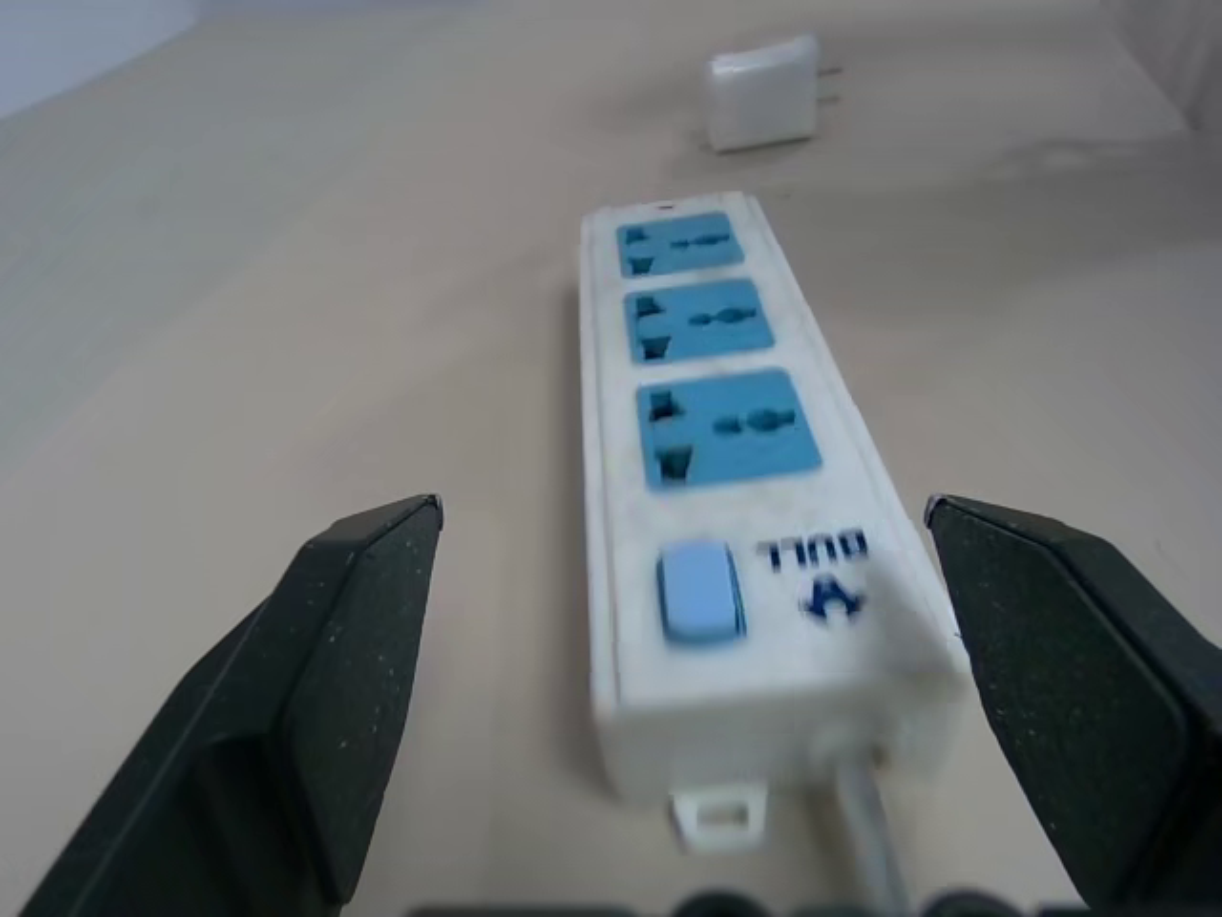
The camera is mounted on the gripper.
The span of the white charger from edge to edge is 5 cm.
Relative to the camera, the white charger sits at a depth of 31 cm.
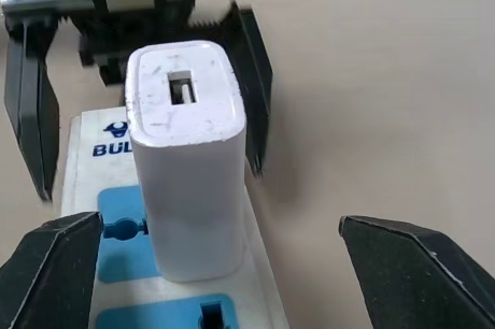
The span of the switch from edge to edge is 2 cm.
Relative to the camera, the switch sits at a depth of 9 cm.
